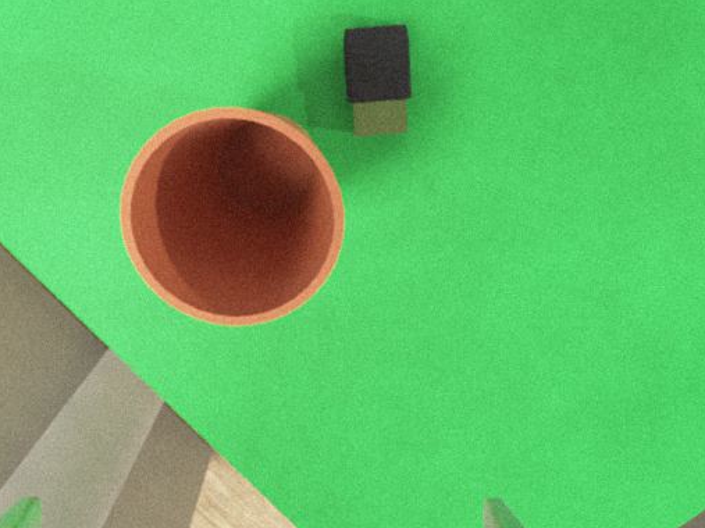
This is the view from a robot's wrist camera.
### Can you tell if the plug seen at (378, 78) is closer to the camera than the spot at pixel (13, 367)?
Yes.

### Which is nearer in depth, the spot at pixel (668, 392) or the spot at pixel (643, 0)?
The spot at pixel (643, 0).

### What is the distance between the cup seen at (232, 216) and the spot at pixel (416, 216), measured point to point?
8 cm.

